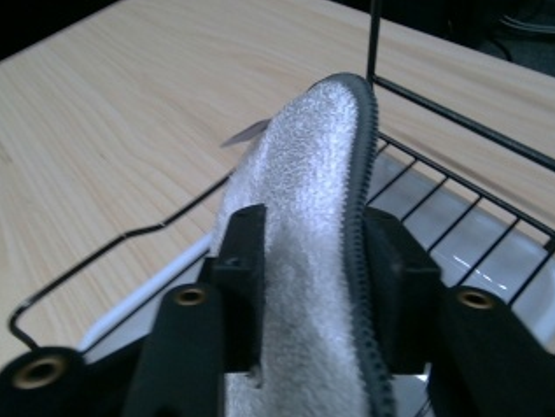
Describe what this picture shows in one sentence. A black gripper holds a fuzzy light-grey item with dark stitched edging above a black wire rack with a white tray, on a light wood-grain surface.
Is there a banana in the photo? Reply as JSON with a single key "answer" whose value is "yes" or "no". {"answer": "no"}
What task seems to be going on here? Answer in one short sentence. The gripper seems to be moving a fuzzy grey cloth-like item onto or off a wire rack.
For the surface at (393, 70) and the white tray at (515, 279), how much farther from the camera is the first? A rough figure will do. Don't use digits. One hundred twenty-three millimetres.
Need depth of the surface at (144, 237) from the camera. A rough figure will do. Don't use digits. Two hundred thirty millimetres.
